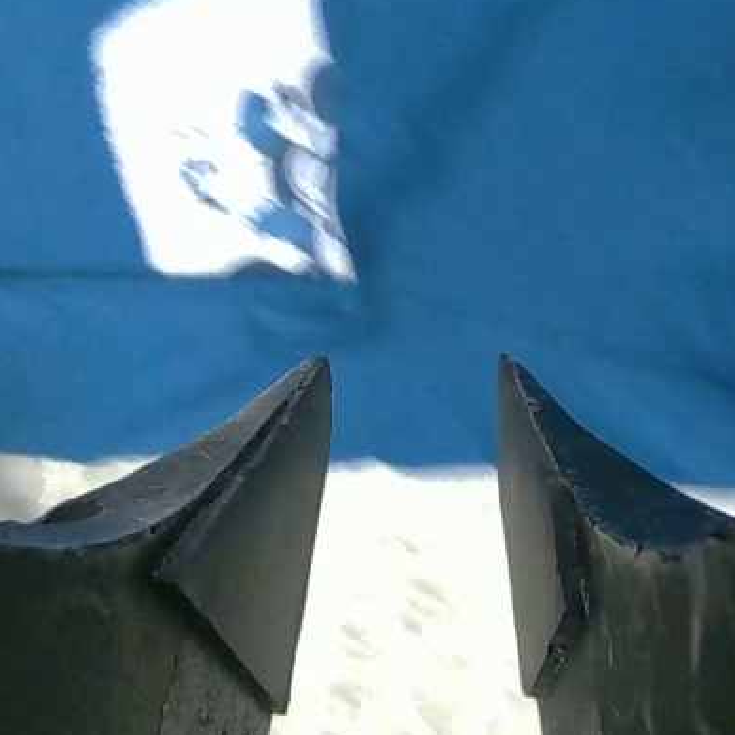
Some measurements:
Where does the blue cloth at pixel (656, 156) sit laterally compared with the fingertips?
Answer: About 7.2 cm right, I think.
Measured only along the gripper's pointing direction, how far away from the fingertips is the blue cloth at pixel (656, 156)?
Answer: Roughly 9.8 cm ahead of the tips.
